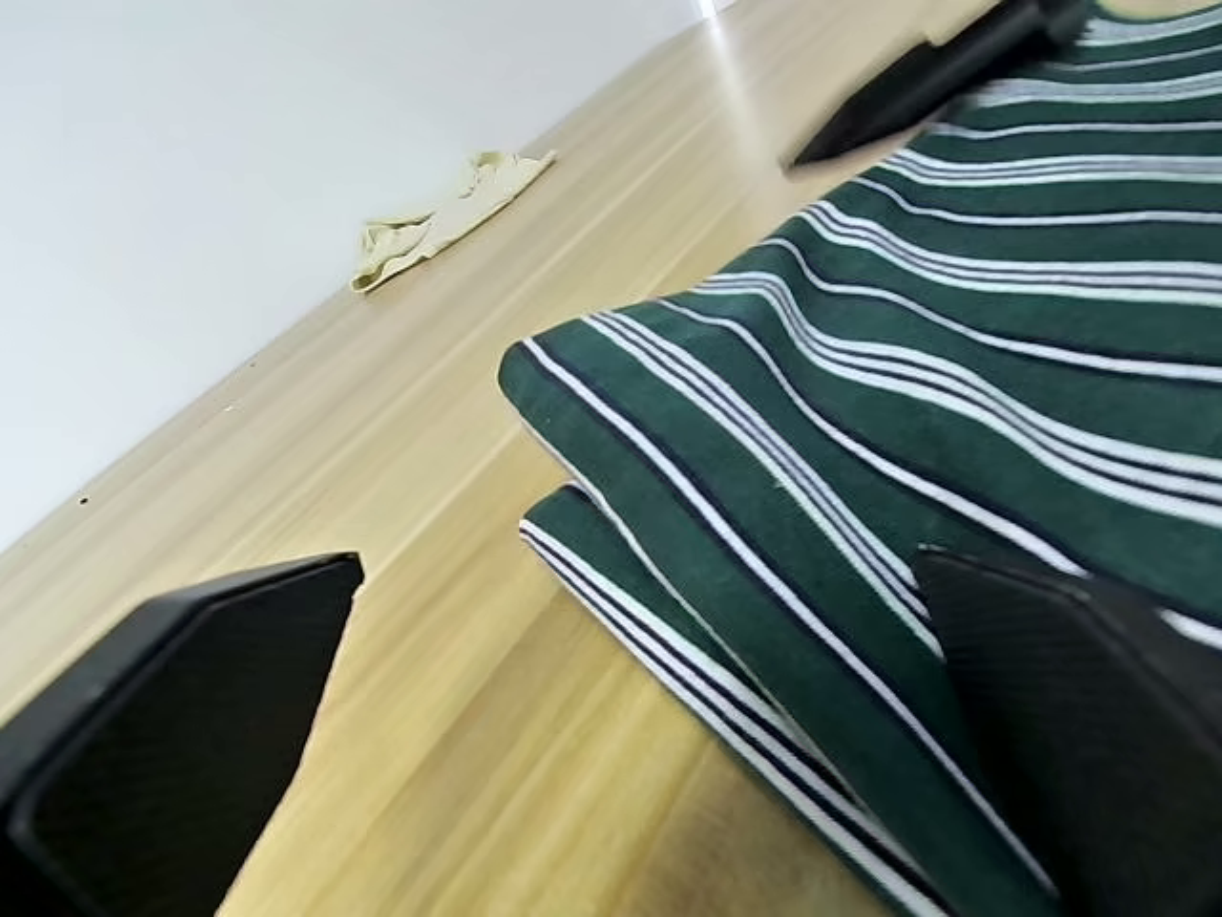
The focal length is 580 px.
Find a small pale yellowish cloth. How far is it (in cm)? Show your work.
Position in the image: (451, 213)
Endpoints: (355, 268), (537, 156)
Span in the image = √((537 − 355)² + (268 − 156)²) = 214 px
Actual span ≈ 19.9 cm
Depth = focal length × actual span ÷ span in the image = 580 × 19.9 ÷ 214 = 53.9 cm
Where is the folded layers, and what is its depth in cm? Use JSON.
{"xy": [900, 575], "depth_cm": 10.8}
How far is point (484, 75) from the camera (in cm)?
63.6
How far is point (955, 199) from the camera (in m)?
0.184
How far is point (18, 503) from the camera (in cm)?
47.0
